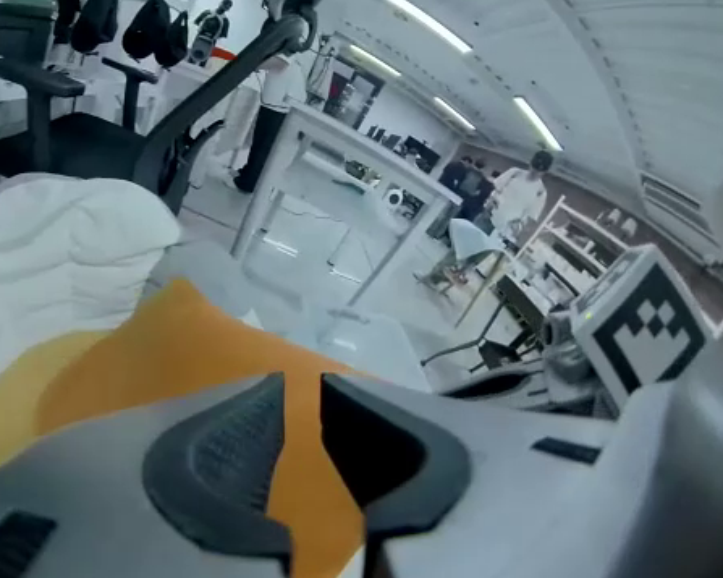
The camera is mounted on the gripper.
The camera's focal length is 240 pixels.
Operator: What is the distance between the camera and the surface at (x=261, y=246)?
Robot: Somewhere near 132.7 cm.
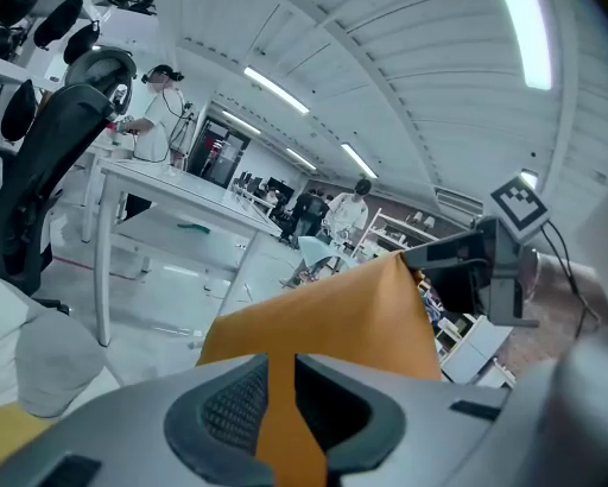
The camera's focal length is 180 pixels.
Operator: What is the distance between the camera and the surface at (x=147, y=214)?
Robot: Somewhere near 62.6 cm.
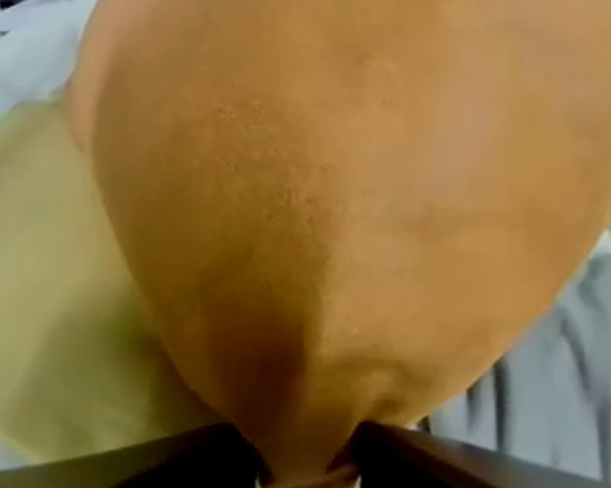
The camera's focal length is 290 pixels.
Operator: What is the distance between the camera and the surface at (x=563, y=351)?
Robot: Somewhere near 10.9 cm.
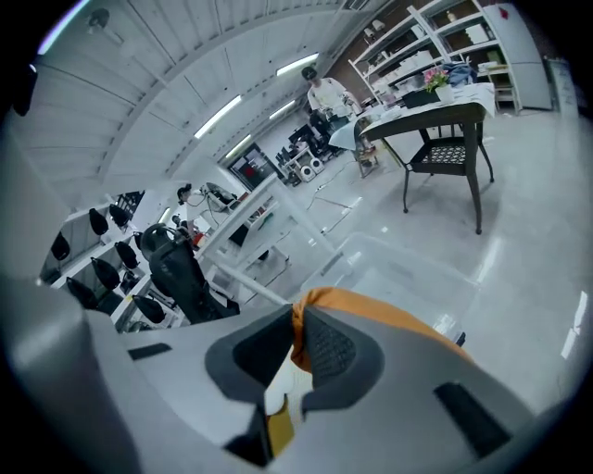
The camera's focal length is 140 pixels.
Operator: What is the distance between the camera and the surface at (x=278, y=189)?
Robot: Somewhere near 58.4 cm.
